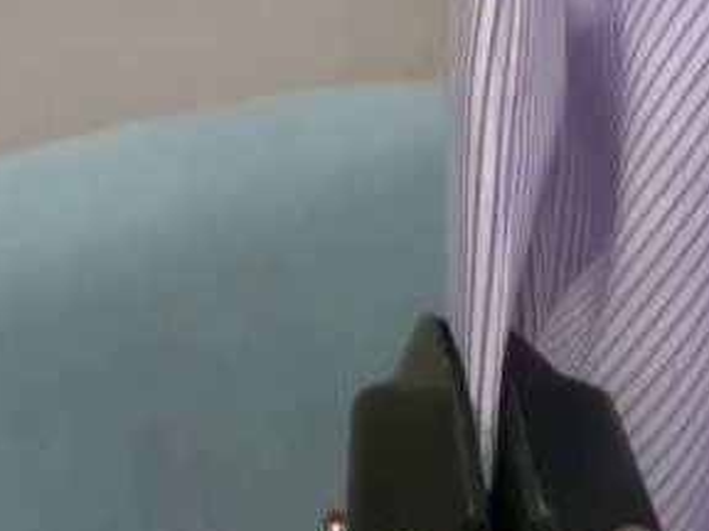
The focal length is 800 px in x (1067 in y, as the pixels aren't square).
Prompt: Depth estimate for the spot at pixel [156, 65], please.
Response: roughly 0.523 meters

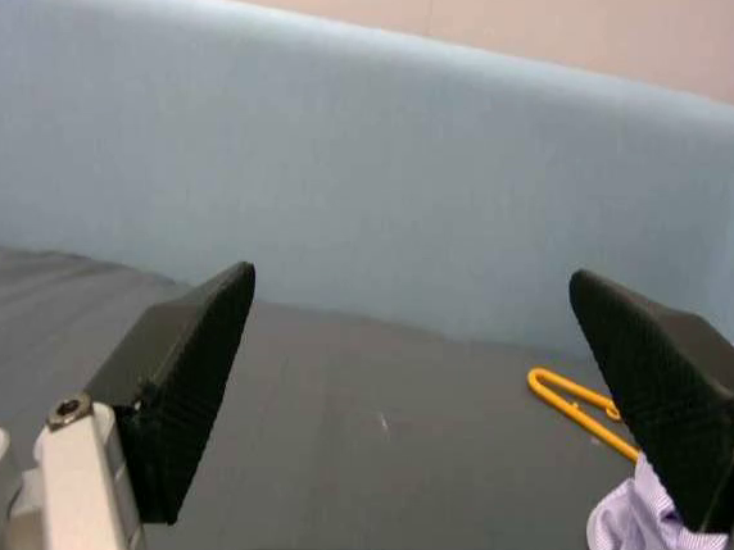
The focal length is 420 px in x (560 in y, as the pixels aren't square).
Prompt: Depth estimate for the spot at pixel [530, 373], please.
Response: roughly 0.582 meters

